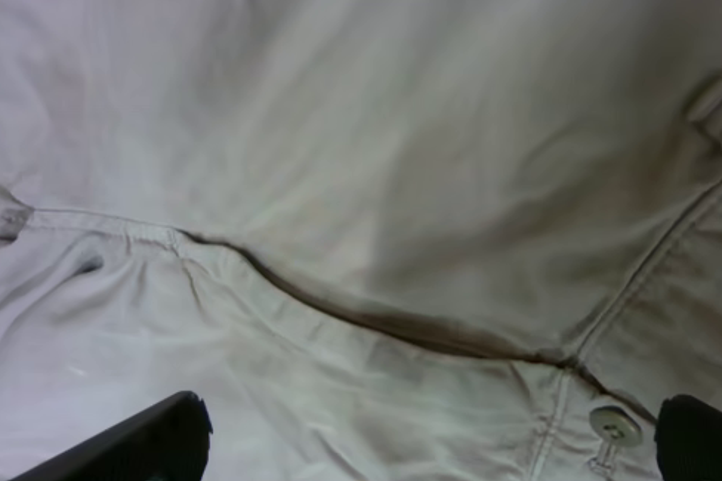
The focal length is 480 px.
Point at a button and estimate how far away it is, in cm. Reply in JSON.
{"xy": [616, 428], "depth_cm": 16.6}
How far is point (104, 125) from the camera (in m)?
0.19
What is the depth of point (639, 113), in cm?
13.4
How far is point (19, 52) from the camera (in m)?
0.19
